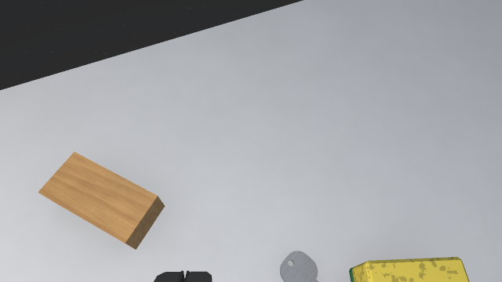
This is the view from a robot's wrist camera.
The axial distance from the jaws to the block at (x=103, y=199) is 0.11 m.
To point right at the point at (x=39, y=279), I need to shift 0.12 m left and 0.09 m down.
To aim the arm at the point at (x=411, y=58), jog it 0.18 m right and 0.04 m up.
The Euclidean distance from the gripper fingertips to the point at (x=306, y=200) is 0.16 m.
